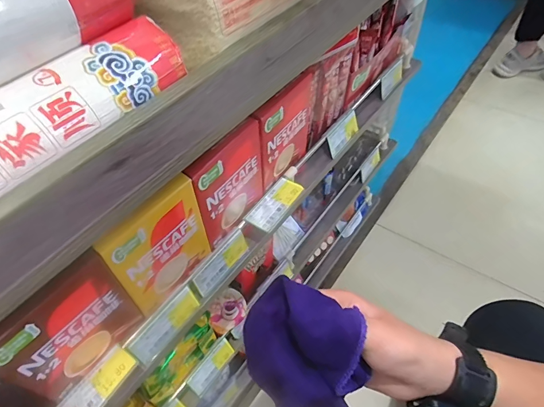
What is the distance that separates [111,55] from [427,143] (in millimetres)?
1394

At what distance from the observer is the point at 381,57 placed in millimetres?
628

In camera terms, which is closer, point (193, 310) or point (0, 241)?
point (0, 241)

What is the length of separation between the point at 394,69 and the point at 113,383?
66.1 cm

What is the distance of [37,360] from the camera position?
256 millimetres

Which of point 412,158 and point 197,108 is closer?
point 197,108

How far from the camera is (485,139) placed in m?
1.404

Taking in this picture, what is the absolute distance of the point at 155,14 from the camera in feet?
0.926

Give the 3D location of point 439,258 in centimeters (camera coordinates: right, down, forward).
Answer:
(48.7, 16.1, 105.1)

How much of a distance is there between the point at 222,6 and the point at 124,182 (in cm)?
14.5

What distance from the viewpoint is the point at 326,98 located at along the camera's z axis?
1.706ft

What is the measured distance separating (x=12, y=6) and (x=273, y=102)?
0.236m

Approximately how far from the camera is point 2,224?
0.177 m

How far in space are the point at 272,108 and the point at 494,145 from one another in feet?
4.381

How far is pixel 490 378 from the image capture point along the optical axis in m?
0.279

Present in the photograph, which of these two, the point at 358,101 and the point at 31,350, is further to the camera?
the point at 358,101

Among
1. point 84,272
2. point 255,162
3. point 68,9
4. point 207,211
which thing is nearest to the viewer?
point 68,9

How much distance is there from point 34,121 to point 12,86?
26 mm

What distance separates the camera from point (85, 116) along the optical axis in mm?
211

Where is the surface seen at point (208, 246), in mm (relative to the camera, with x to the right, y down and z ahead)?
(-71, 49, 395)

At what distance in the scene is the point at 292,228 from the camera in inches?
26.70

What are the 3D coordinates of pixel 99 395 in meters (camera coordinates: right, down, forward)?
(-0.151, 0.168, 0.299)

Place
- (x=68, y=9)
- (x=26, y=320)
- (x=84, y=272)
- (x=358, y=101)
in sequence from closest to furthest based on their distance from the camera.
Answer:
(x=68, y=9)
(x=26, y=320)
(x=84, y=272)
(x=358, y=101)
